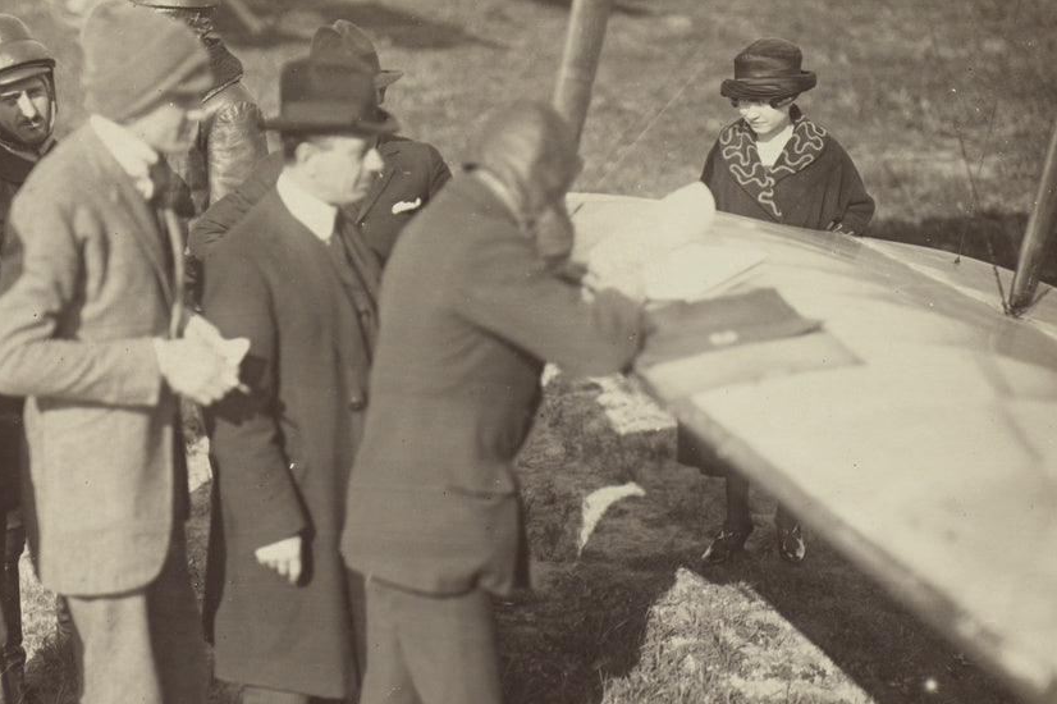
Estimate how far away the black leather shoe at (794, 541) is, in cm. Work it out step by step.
Edges: (789, 525), (798, 563)
True size parallel to the image plane ≈ 17.7 cm
Apparent size = √((798 - 789)² + (563 - 525)²) = 39 px
Focal length ≈ 1290 px
Distance = focal length · true size / apparent size = 1290 · 17.7 / 39 = 585.5 cm
